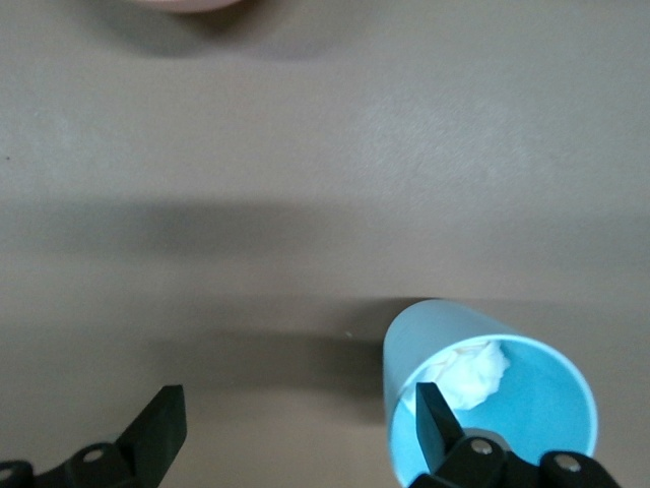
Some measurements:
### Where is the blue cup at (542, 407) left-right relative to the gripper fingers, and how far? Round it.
4 inches to the right

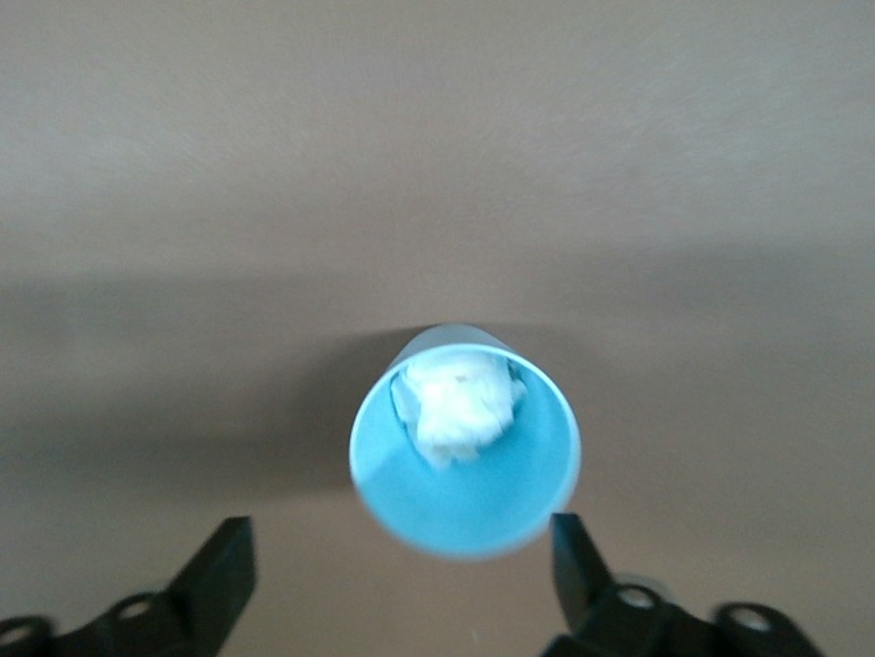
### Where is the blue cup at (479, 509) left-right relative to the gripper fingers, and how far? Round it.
1 inch to the right

